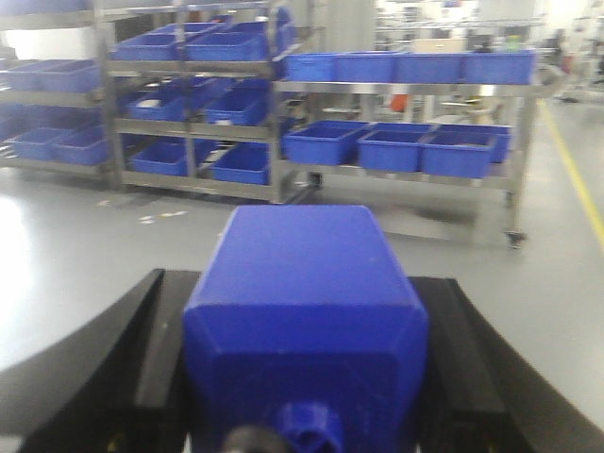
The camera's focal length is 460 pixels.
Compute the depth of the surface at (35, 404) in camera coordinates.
6.1 cm
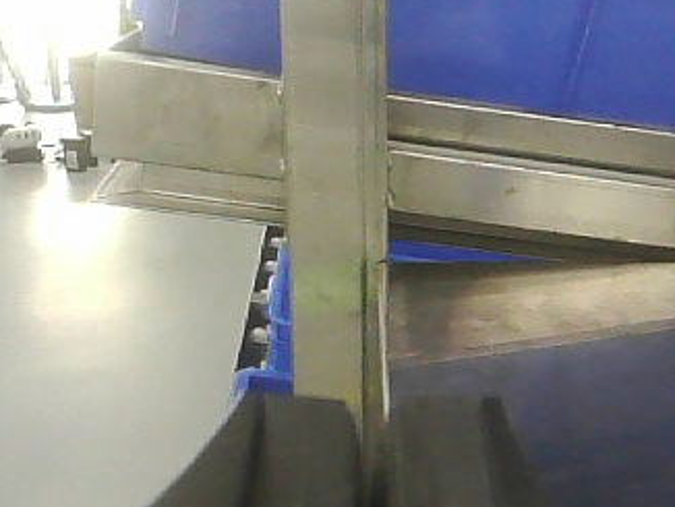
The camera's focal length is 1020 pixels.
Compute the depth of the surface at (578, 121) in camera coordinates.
66.5 cm
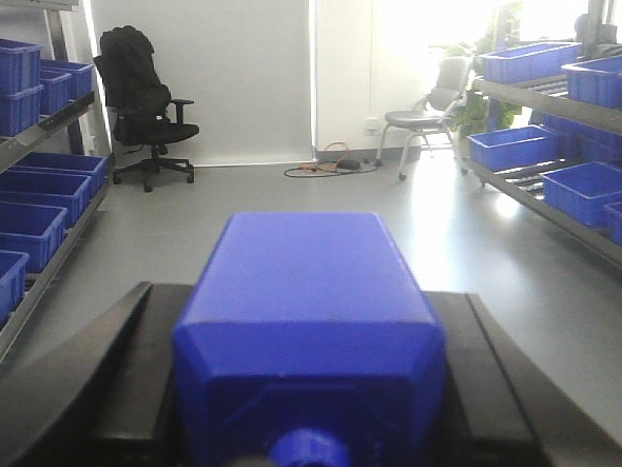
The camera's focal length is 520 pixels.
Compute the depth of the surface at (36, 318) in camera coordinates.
198.4 cm
